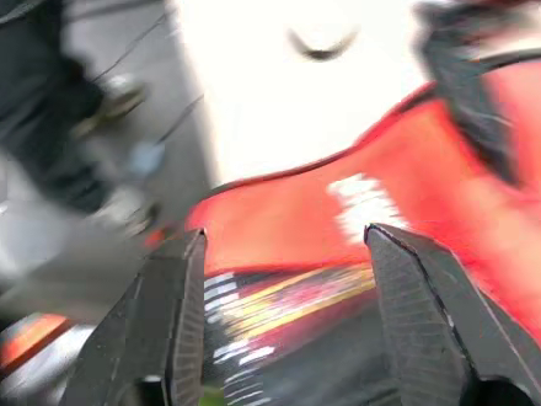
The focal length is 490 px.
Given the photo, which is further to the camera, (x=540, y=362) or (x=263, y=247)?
(x=263, y=247)

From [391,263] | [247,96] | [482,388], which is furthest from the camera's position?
[247,96]

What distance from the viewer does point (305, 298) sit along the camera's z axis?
0.222m

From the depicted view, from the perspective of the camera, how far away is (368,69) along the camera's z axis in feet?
0.979

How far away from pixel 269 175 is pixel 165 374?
20.2 cm

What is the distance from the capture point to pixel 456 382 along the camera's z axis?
66 millimetres

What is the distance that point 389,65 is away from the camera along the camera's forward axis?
0.297 m

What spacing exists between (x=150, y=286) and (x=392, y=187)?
0.187 metres

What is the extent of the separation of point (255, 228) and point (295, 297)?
4.1 cm

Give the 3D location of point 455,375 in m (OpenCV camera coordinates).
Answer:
(0.025, 0.023, 0.066)

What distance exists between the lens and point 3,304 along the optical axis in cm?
35.0

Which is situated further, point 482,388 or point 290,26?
point 290,26

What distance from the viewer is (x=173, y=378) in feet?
0.210

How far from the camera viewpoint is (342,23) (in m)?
0.322

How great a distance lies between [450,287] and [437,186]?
0.173m

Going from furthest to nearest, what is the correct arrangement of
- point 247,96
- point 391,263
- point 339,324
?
point 247,96
point 339,324
point 391,263

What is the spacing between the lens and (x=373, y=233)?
10.7 centimetres

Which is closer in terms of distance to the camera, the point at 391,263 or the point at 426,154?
the point at 391,263

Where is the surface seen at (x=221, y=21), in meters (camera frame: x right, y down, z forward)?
(-0.034, -0.127, 0.335)

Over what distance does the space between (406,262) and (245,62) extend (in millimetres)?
253

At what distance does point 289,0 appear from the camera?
13.38 inches

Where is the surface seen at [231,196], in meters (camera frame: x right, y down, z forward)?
(-0.020, -0.004, 0.251)

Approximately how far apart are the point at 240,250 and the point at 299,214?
0.113 feet
